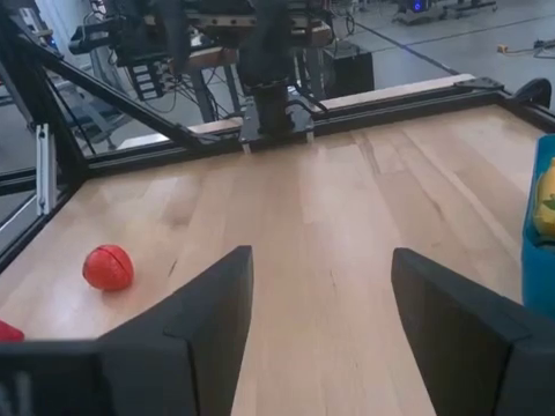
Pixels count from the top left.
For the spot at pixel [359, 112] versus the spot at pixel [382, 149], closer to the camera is the spot at pixel [382, 149].
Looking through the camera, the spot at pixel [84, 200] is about 24.4 in away.
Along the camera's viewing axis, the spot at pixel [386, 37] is 179.2 in out.
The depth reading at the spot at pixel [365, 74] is 98.7 in.
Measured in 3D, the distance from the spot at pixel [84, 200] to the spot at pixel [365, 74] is 89.8 in.
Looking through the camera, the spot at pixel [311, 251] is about 15.0 in away.
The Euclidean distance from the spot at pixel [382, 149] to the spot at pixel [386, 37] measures 182.6 in.
